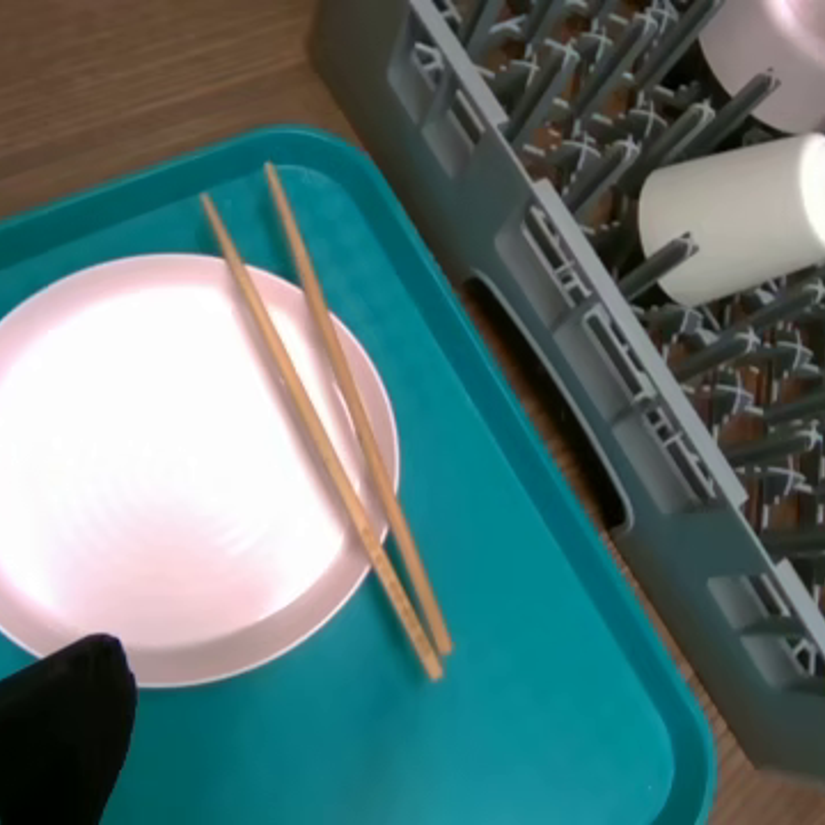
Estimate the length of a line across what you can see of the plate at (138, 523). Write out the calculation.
Real size: about 17.9 cm
Opposite edges: (31, 299), (214, 679)
Size in pixels = sqrt((214 - 31)^2 + (679 - 299)^2) = 422 px
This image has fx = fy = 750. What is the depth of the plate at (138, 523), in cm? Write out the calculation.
Distance = focal length * real size / size in pixels = 750 * 17.9 / 422 = 31.8 cm
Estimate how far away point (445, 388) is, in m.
0.385
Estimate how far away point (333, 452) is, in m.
0.336
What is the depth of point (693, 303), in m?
0.395
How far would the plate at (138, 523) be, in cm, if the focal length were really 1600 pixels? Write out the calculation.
Distance = focal length * real size / size in pixels = 1600 * 17.9 / 422 = 67.9 cm
